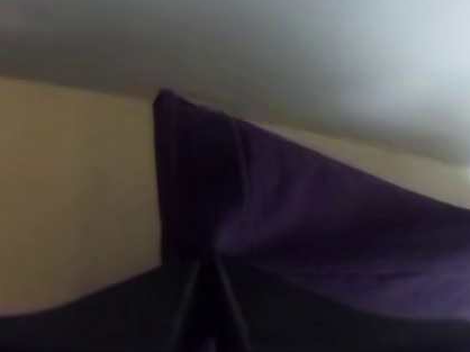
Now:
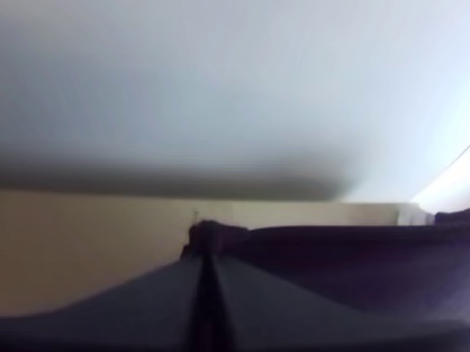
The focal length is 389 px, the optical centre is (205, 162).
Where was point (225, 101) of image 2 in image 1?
[416, 8]
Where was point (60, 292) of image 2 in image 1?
hidden
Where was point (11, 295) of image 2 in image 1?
[45, 296]
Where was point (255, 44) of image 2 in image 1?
out of view
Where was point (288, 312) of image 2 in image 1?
on the gripper
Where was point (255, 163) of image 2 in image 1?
[413, 106]
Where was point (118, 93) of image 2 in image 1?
out of view
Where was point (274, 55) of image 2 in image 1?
out of view
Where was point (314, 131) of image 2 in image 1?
out of view
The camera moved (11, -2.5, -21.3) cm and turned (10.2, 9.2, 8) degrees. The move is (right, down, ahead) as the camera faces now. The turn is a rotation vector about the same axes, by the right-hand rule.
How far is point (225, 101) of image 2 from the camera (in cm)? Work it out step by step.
In image 1: (416, 8)
Lens distortion: too large to triangulate
Depth: about 60.7 cm
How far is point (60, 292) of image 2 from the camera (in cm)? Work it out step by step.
In image 1: hidden, so can't triangulate
Depth: about 41.0 cm
